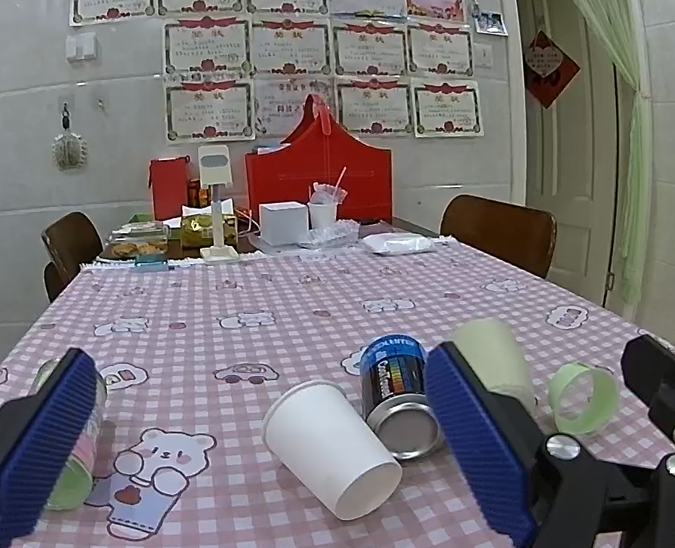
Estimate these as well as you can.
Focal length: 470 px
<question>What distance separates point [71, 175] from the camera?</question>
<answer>The range from the camera to point [71, 175] is 1.25m.</answer>
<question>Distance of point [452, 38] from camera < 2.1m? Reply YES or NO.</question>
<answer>YES.</answer>
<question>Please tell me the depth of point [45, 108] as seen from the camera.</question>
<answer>The range from the camera to point [45, 108] is 1.17m.</answer>
